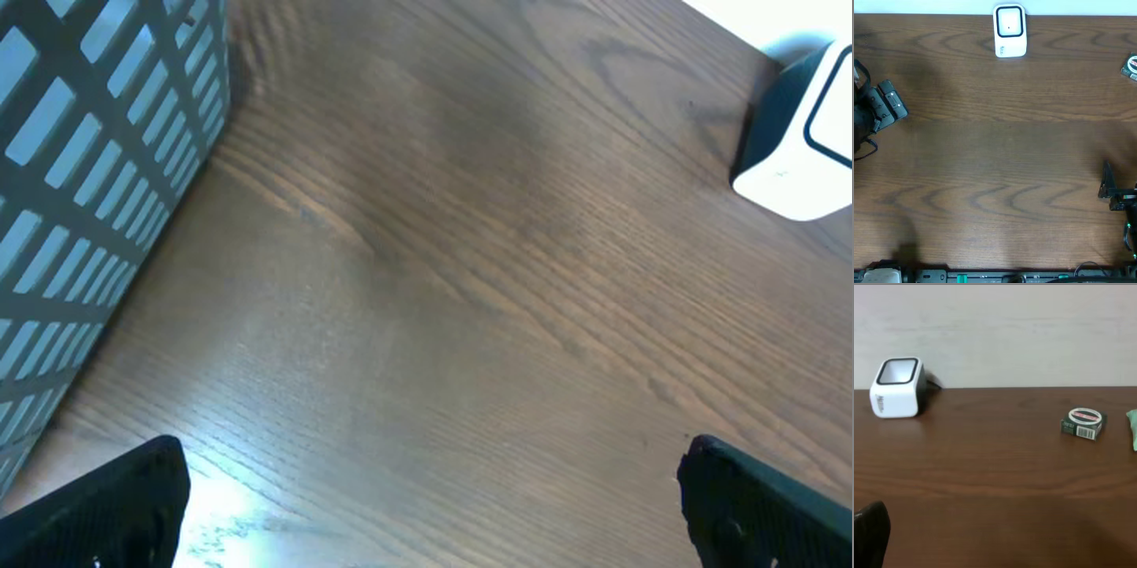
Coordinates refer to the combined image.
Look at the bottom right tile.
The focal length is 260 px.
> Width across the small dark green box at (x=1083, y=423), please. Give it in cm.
~6.4 cm
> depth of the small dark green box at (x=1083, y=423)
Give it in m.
~0.428 m
